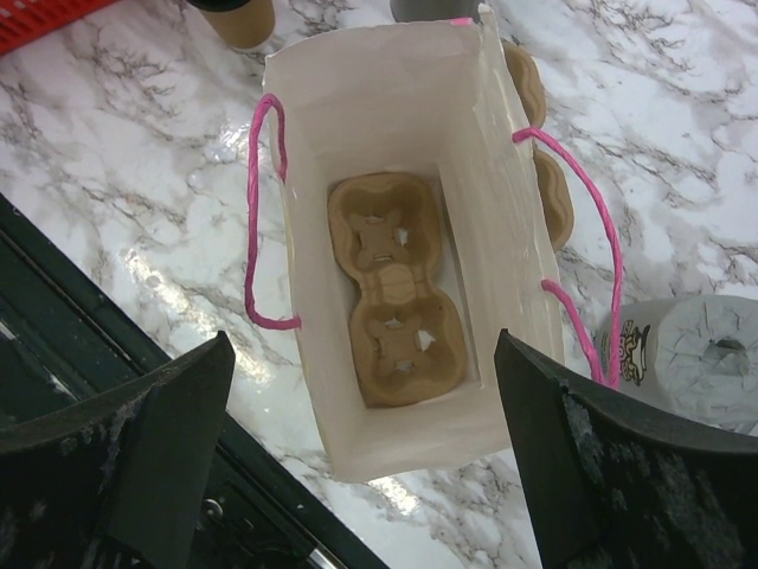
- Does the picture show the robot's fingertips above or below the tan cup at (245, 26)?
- Below.
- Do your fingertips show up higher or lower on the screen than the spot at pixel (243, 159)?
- Lower.
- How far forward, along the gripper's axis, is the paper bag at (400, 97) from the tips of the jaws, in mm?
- 210mm.
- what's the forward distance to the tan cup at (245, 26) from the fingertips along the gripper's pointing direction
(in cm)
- 42.0cm.
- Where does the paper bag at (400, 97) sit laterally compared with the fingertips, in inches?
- 0.8in to the right.
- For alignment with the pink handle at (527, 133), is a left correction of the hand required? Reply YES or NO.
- NO.
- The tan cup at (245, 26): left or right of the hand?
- Left.
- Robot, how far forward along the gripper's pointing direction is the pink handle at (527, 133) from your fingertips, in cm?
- 12.0cm.
